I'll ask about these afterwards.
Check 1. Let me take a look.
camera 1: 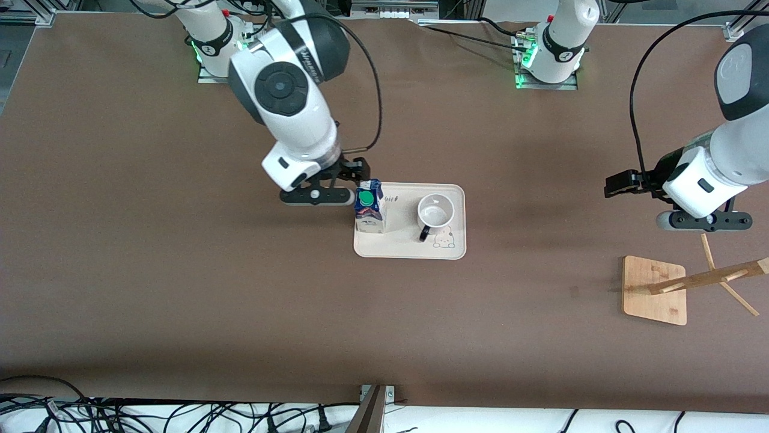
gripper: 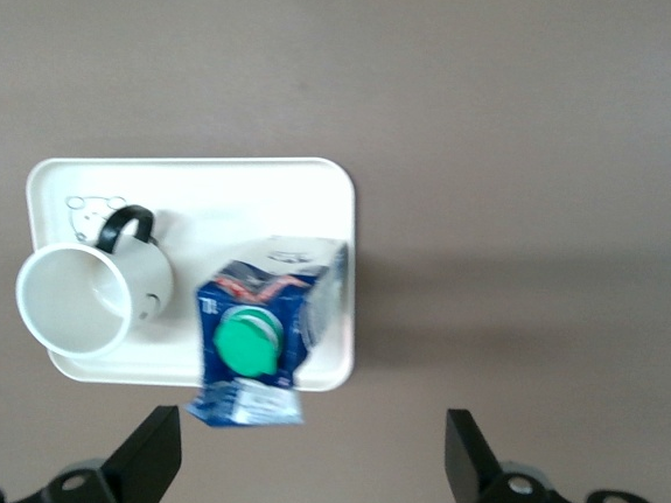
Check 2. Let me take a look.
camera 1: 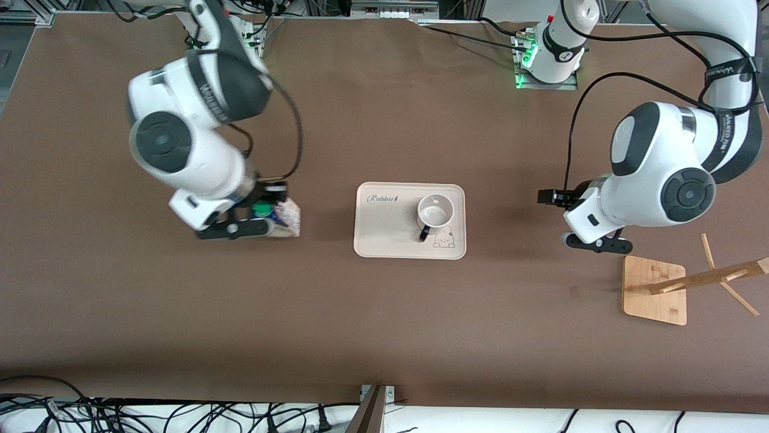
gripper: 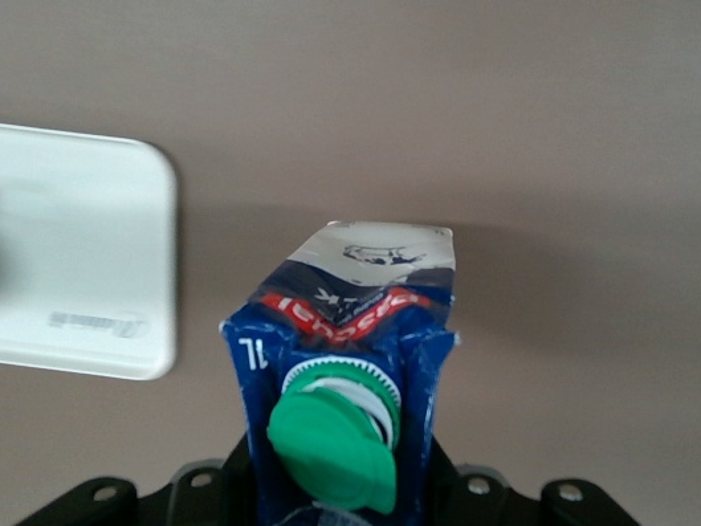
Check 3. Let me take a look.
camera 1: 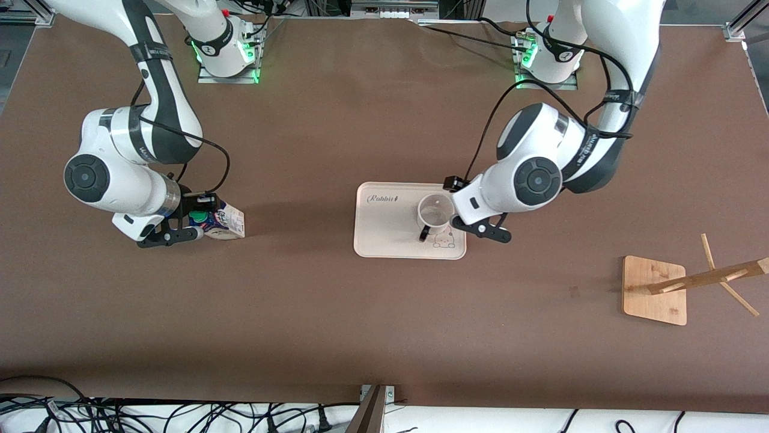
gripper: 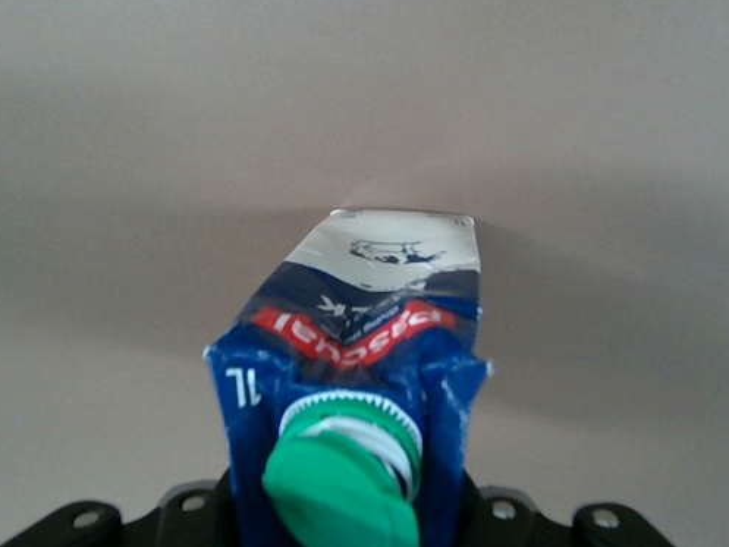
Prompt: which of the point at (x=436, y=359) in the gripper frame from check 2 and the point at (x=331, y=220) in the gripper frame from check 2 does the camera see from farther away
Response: Of the pair the point at (x=436, y=359) in the gripper frame from check 2 and the point at (x=331, y=220) in the gripper frame from check 2, the one farther out is the point at (x=331, y=220) in the gripper frame from check 2.

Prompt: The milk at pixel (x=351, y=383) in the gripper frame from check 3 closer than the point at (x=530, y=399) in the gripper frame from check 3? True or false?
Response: True.

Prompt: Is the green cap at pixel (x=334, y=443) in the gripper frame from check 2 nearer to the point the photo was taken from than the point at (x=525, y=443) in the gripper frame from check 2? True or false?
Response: True.

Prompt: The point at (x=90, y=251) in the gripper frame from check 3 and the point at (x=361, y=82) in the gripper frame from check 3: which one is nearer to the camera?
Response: Of the two, the point at (x=90, y=251) in the gripper frame from check 3 and the point at (x=361, y=82) in the gripper frame from check 3, the one nearest the camera is the point at (x=361, y=82) in the gripper frame from check 3.

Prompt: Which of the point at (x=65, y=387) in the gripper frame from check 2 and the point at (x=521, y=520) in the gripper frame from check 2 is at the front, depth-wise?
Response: In the comparison between the point at (x=65, y=387) in the gripper frame from check 2 and the point at (x=521, y=520) in the gripper frame from check 2, the closer to the camera is the point at (x=521, y=520) in the gripper frame from check 2.

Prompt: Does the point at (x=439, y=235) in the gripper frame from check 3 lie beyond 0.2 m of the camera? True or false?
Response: True.

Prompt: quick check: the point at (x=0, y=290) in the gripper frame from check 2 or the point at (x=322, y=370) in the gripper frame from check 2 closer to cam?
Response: Between the point at (x=0, y=290) in the gripper frame from check 2 and the point at (x=322, y=370) in the gripper frame from check 2, the one closer to the camera is the point at (x=322, y=370) in the gripper frame from check 2.

